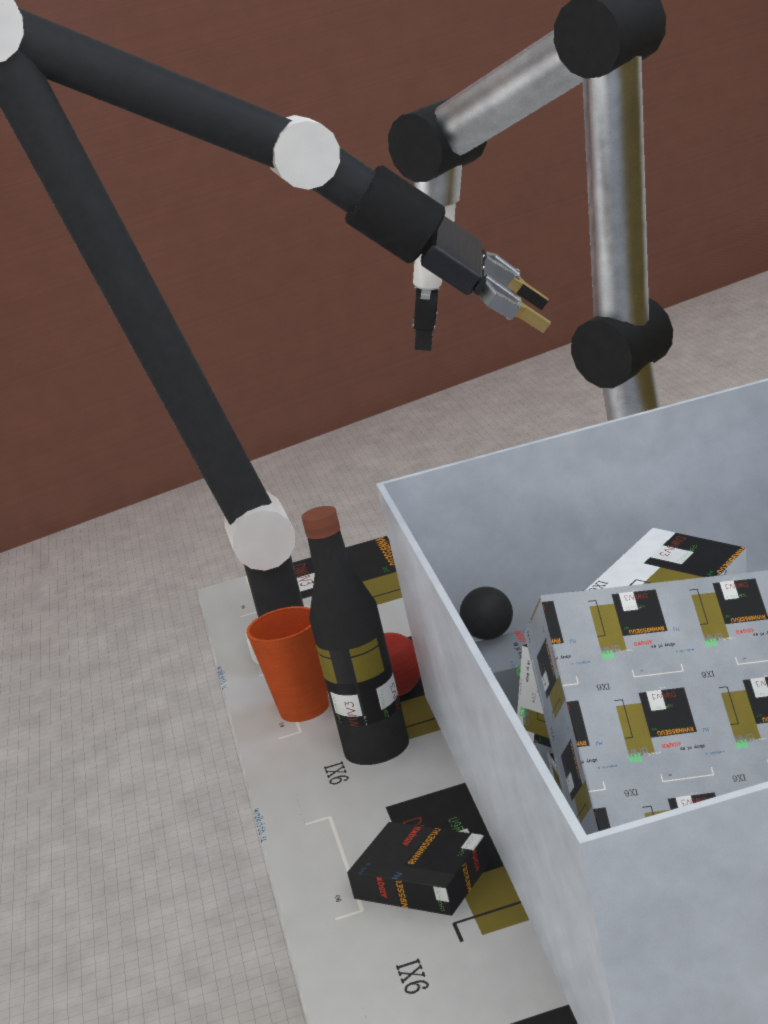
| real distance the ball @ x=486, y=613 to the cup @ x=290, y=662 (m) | 0.2 |
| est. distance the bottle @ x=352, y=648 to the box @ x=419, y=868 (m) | 0.2 |
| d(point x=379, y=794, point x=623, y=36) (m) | 0.8 |
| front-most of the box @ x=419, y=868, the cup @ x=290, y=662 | box |
